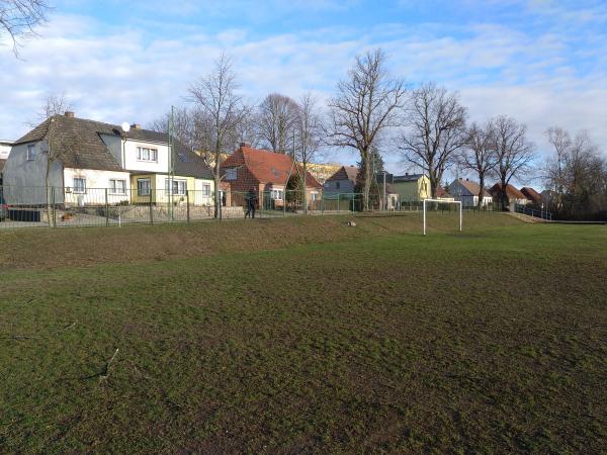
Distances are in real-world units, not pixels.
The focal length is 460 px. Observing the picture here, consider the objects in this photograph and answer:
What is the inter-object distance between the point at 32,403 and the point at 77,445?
3.35ft

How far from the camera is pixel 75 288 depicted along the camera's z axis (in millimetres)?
9922

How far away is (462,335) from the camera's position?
6.32 meters

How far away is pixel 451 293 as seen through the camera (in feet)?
30.3

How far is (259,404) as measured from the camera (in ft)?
13.8

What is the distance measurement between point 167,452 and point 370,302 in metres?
5.42

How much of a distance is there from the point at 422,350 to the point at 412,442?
221cm

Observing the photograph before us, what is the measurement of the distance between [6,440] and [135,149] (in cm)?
3608

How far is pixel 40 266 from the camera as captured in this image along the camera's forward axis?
13906 mm

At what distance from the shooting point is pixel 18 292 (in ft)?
31.1

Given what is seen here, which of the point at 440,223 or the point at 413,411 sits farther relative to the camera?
the point at 440,223

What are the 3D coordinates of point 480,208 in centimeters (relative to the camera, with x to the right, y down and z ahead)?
(2449, -260, 6362)

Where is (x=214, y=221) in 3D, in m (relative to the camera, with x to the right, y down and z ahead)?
(-4.47, -0.28, 23.16)

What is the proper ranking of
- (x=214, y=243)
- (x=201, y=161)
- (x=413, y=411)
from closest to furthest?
1. (x=413, y=411)
2. (x=214, y=243)
3. (x=201, y=161)

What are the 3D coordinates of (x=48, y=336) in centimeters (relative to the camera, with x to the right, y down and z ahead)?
(-353, 150, 633)

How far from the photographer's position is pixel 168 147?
3928 centimetres

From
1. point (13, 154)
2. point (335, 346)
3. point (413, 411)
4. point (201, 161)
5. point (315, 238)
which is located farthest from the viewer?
point (201, 161)

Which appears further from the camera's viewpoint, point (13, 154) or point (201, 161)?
point (201, 161)

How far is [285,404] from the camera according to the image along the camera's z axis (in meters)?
4.21

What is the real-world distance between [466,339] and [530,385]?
1544 mm

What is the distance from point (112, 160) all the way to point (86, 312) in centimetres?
3070

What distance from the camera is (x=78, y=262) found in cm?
1465

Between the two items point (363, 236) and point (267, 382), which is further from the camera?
point (363, 236)
